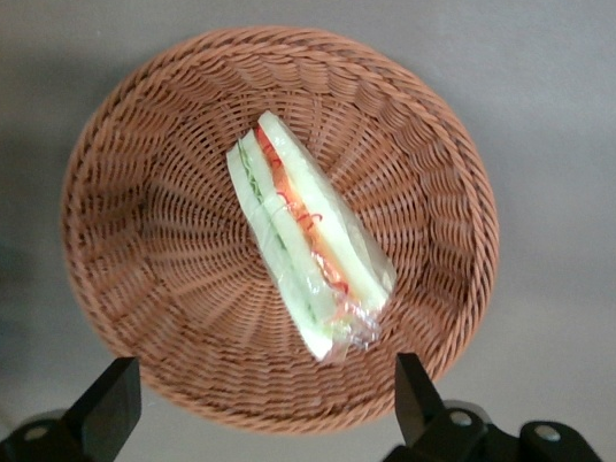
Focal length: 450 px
1. Edge to edge, how wide is the basket?
28.9 centimeters
2. Which has the lower depth value, the basket or the sandwich?
the sandwich
